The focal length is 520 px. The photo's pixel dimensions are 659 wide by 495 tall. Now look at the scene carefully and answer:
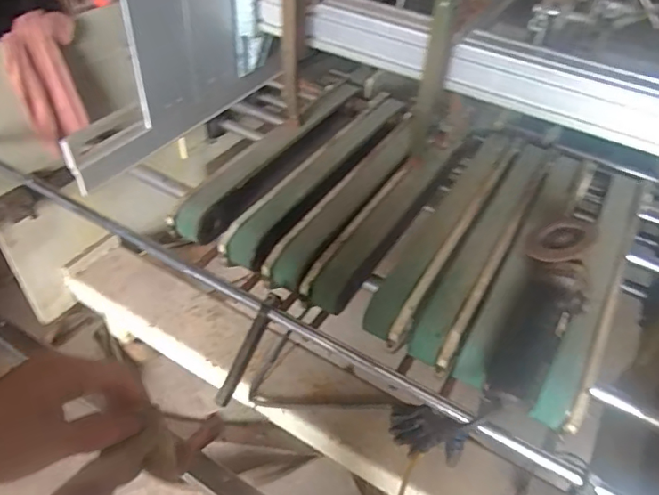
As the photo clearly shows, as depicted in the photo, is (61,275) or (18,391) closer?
(18,391)

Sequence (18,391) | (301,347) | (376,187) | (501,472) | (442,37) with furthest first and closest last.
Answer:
(301,347) > (501,472) > (376,187) > (442,37) > (18,391)

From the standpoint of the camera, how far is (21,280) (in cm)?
129.9

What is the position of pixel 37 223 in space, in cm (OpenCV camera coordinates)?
(-72.5, -6.1, 128.8)

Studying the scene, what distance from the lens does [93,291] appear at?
4.531 feet

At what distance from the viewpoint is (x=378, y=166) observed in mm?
950

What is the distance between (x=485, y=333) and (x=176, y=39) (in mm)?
690

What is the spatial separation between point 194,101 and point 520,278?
2.127 ft

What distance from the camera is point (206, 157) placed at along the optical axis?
1686 mm

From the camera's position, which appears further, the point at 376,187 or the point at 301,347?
the point at 301,347

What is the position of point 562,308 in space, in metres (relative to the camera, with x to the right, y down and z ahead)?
(0.302, 0.079, 0.671)

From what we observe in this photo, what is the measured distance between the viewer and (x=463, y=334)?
2.292ft

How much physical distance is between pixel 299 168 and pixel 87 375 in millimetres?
649

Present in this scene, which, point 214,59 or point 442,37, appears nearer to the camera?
point 442,37

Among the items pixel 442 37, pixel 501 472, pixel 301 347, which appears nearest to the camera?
pixel 442 37

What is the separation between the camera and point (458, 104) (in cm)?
96.5

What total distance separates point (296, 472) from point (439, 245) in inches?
35.97

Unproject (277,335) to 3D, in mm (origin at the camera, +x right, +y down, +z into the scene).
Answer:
(-130, 219, 1295)

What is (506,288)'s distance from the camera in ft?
2.475

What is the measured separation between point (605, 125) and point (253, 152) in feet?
1.908

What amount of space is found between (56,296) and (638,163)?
1.435 m

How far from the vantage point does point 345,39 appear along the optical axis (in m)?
0.913

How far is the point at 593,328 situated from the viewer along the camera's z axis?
2.357ft
